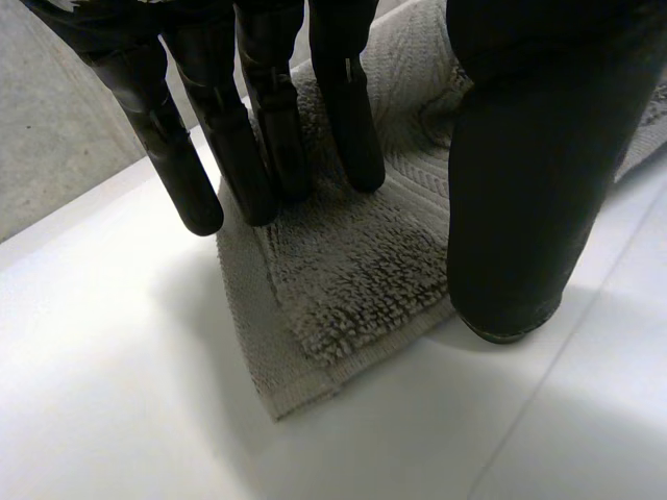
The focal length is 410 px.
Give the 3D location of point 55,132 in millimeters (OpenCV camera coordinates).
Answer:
(-319, -138, 463)

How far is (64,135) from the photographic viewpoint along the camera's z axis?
469 millimetres

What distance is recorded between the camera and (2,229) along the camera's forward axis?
447 mm

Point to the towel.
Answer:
(345, 303)

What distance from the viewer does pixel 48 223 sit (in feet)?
1.398

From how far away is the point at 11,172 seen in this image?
0.445 metres

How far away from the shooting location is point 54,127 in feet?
1.514

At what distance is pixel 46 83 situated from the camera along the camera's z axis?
0.449 m

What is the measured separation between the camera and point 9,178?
44.5 centimetres

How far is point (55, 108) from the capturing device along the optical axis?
1.505 ft

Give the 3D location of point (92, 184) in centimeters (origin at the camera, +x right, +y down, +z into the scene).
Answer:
(-29.5, -8.4, 49.5)
